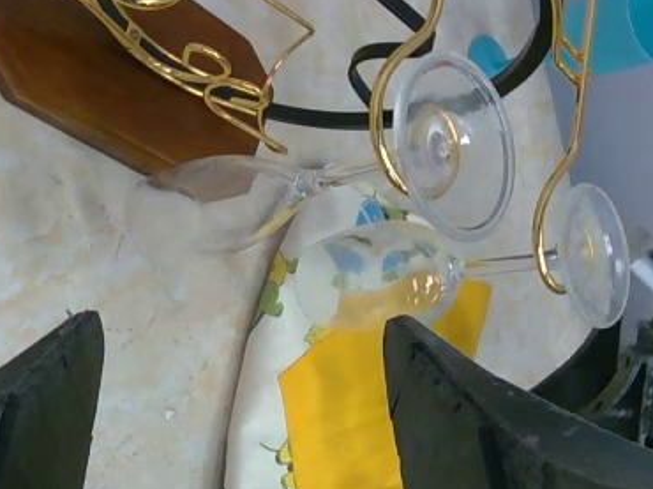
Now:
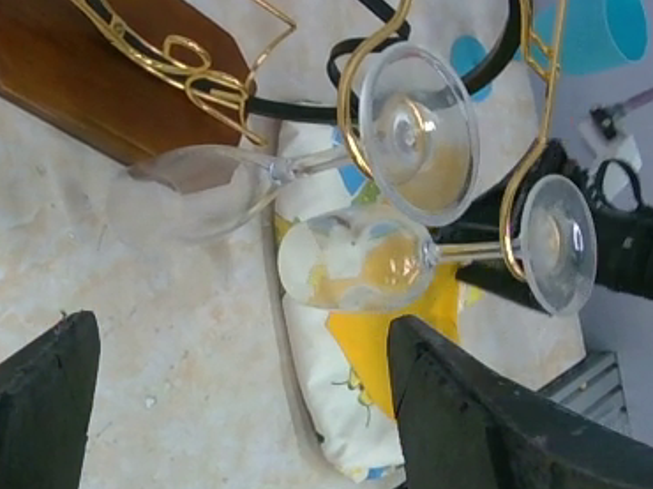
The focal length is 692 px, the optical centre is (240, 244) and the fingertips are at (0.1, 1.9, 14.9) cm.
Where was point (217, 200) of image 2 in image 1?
[238, 210]
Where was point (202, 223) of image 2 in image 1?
[221, 234]
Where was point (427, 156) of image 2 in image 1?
[461, 169]
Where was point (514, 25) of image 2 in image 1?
[545, 28]
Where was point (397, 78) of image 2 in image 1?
[432, 88]
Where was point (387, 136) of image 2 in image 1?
[421, 148]
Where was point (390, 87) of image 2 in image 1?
[424, 97]
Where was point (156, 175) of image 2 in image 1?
[175, 185]
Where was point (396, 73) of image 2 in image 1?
[430, 83]
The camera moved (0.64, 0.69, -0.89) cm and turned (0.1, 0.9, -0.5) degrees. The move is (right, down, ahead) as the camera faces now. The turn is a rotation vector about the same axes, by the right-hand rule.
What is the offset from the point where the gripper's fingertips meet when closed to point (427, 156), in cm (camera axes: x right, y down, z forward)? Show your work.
Match in image 1: (461, 169)
Lens distortion: small
Without the rotation = (461, 169) rotated by (-0.1, -0.9, 0.5) degrees = (450, 172)
Parallax in x = 450 - 427 = 23 px
Pixels from centre = 450 - 240 = 210 px
Depth = (focal length * move right - pixels from centre * move ahead) / parallax = (692 * 0.64 - 210 * (-0.89)) / 23 = (442.88 - (-186.9)) / 23 = 629.78 / 23 = 27.4 cm
Right of the camera = (x - centre x) * depth / focal length = (427 - 240) * 27.4 / 692 = 7.4 cm
Down from the camera = (y - centre y) * depth / focal length = (156 - 244) * 27.4 / 692 = -3.5 cm
Offset = (right, down, depth) - fingertips = (7.4, -3.5, 27.4) - (0.1, 1.9, 14.9) = (7.3, -5.4, 12.5) cm
If I closed now, would that point be between the fingertips? no
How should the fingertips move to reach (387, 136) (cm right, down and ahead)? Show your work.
Match in image 1: (421, 148)
Lens distortion: small
Without the rotation = (421, 148) rotated by (-0.1, -0.9, 0.5) degrees = (410, 151)
Parallax in x = 410 - 387 = 23 px
Pixels from centre = 410 - 240 = 170 px
Depth = (focal length * move right - pixels from centre * move ahead) / parallax = (692 * 0.64 - 170 * (-0.89)) / 23 = (442.88 - (-151.3)) / 23 = 594.18 / 23 = 25.8 cm
Right of the camera = (x - centre x) * depth / focal length = (387 - 240) * 25.8 / 692 = 5.5 cm
Down from the camera = (y - centre y) * depth / focal length = (136 - 244) * 25.8 / 692 = -4.0 cm
Offset = (right, down, depth) - fingertips = (5.5, -4.0, 25.8) - (0.1, 1.9, 14.9) = (5.4, -5.9, 10.9) cm
If I closed now, would that point be between the fingertips? no
